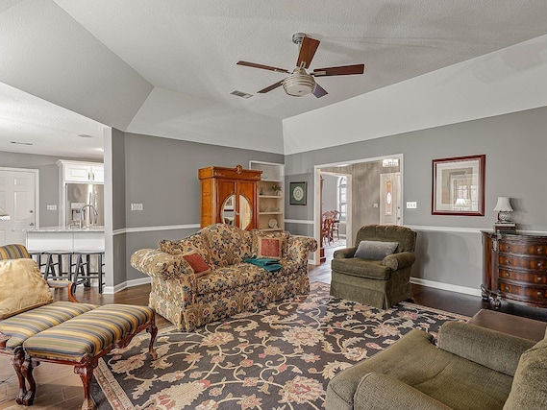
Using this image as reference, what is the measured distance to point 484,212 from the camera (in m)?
4.25

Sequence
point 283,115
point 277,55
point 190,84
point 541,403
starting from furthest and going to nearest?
point 283,115 → point 190,84 → point 277,55 → point 541,403

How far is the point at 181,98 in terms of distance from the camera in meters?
4.87

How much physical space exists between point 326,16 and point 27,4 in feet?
7.86

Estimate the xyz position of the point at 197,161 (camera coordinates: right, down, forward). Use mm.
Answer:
(-1379, -791, 5811)

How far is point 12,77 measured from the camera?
3072 mm

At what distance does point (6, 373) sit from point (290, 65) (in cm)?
397

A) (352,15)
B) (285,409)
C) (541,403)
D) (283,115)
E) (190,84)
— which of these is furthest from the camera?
(283,115)

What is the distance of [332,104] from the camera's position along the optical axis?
17.3 ft

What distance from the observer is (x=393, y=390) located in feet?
3.70

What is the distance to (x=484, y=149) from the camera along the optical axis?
4.24 metres

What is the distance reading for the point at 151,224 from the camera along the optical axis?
533cm

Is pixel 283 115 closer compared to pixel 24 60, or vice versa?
pixel 24 60

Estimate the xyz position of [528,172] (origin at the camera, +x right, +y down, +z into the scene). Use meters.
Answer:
(3.21, -0.41, 3.87)

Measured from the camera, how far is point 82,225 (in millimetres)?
6299

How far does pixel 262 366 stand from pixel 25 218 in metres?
6.96

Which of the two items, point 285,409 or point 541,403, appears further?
point 285,409

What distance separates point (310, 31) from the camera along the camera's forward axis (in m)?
3.02

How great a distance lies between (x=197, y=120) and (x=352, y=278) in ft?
11.8

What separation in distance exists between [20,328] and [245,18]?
9.68 ft

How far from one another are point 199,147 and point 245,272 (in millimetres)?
2981

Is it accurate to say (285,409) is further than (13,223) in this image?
No

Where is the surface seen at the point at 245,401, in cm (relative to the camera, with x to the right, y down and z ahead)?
(-18, 128, 206)
